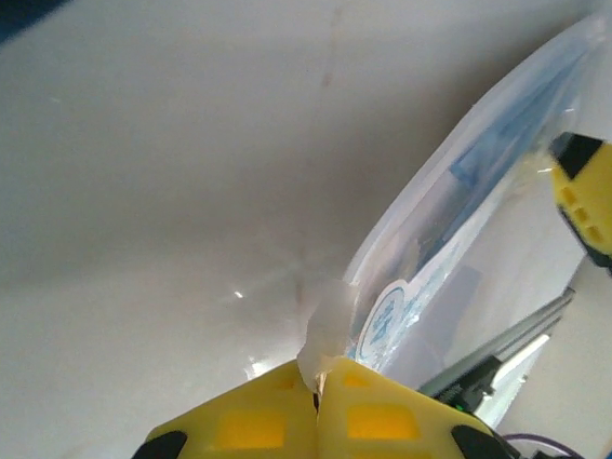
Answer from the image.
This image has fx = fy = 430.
> So how far away from us is the packet @ (476, 204) in this picture (inches)? Digits only.
8.1
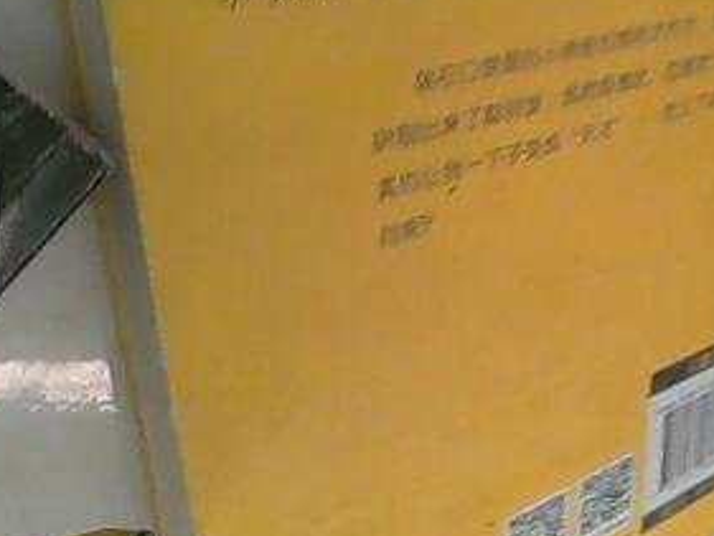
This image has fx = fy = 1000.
> So how far away from us is the yellow book @ (471, 107) in this picture (inches)? Digits only.
5.6
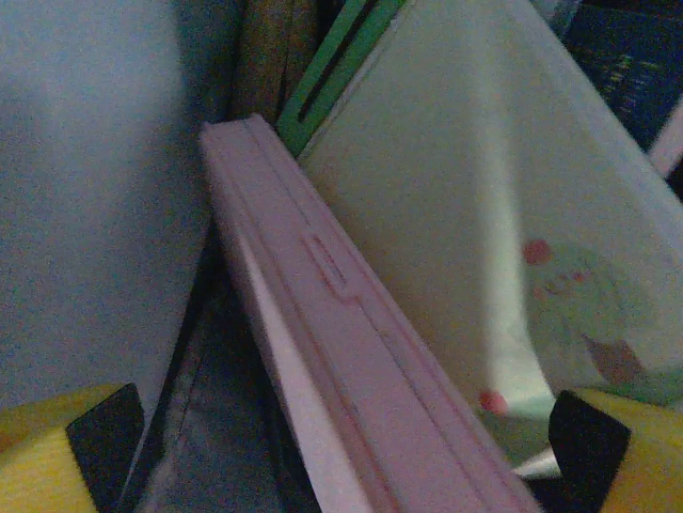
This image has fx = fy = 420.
> So how far away from us is point (423, 275) in this picture (inches)? Digits only.
4.3
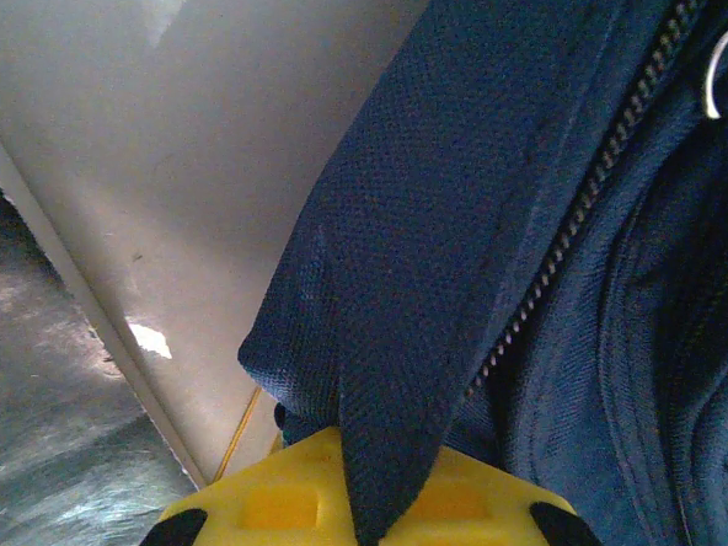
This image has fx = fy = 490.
> So how far away from us is point (312, 498) in this picture (inches)? Digits only.
2.7
